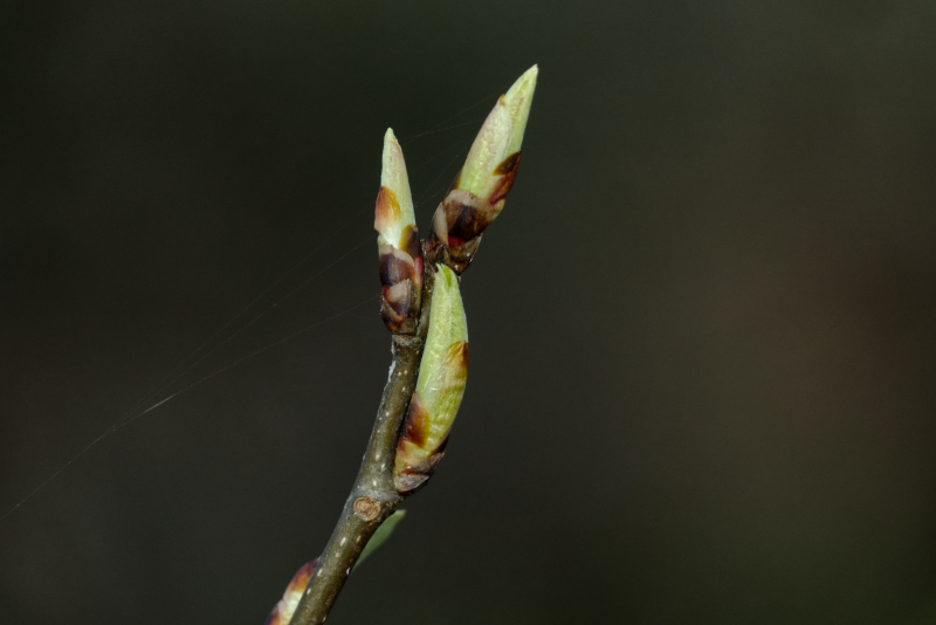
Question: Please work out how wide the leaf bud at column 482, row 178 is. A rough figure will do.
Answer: 3 mm

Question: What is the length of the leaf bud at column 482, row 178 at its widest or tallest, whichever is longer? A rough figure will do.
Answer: 13 mm

